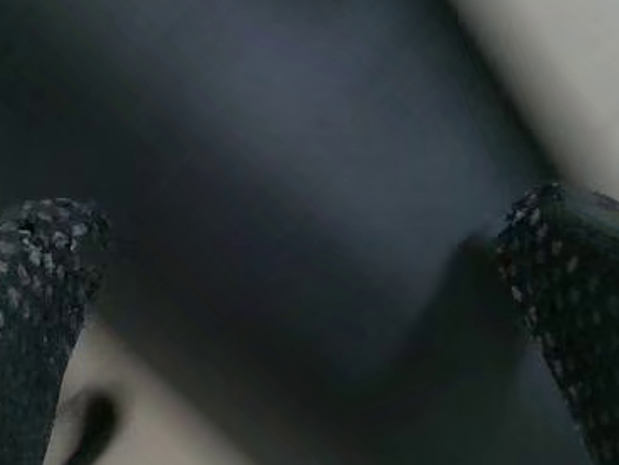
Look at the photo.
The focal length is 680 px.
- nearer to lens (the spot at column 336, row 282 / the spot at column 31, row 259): the spot at column 31, row 259
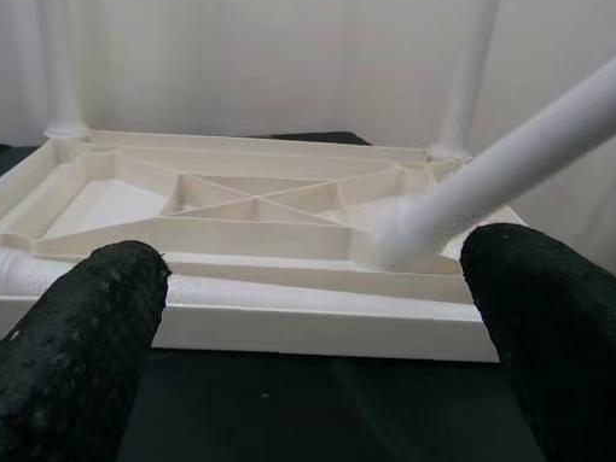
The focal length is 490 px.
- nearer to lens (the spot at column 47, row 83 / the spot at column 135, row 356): the spot at column 135, row 356
